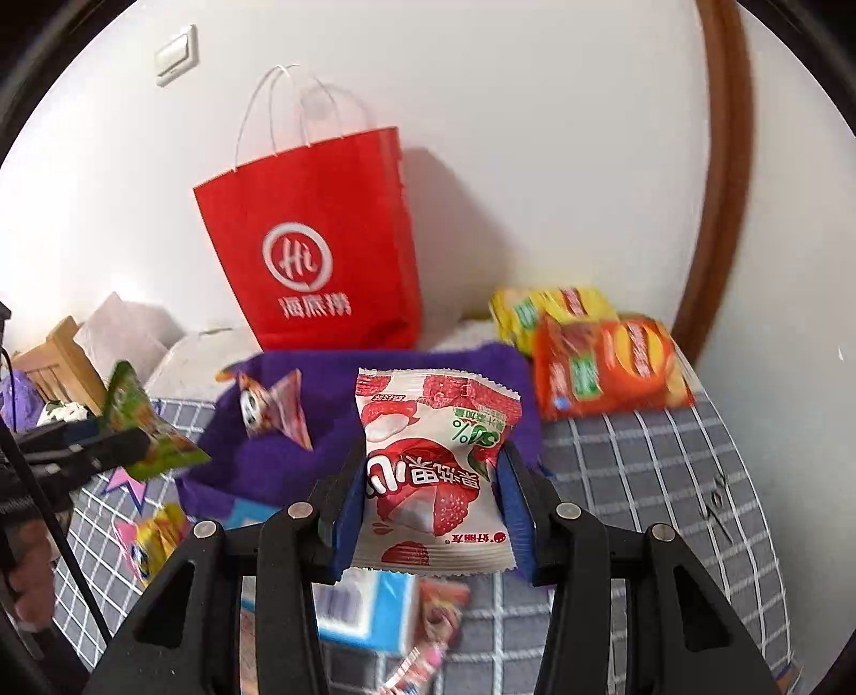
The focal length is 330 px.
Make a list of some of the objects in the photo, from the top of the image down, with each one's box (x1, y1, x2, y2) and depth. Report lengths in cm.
red paper bag: [194, 128, 421, 350], 31.0 cm
yellow snack packet: [490, 287, 618, 355], 38.4 cm
orange chip bag: [533, 316, 694, 420], 31.1 cm
purple cloth: [176, 344, 541, 519], 30.2 cm
small pink candy wrapper: [238, 369, 312, 451], 29.8 cm
blue white box: [223, 500, 418, 653], 15.9 cm

